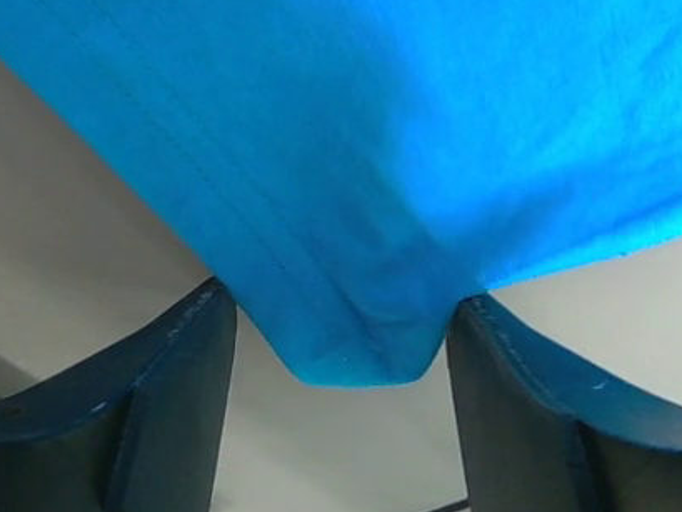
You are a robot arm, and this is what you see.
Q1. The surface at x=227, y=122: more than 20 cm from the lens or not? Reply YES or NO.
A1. NO

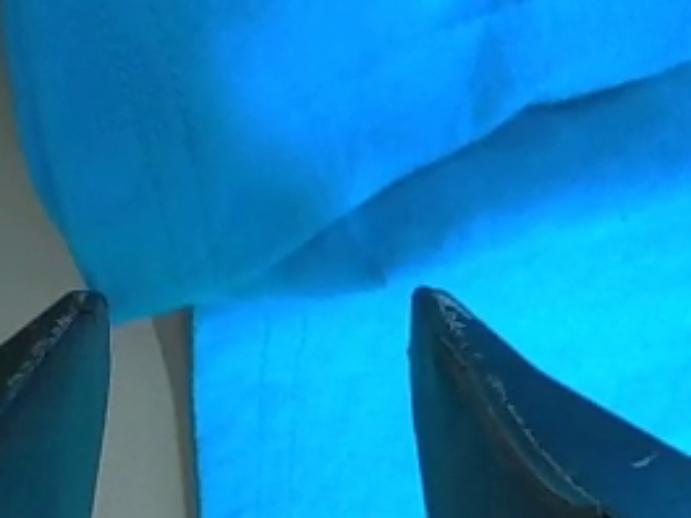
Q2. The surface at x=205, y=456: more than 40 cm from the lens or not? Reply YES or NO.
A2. NO

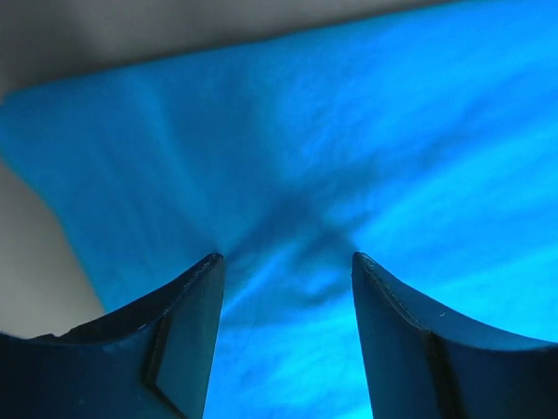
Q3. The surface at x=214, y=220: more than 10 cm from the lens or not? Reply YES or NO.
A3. YES

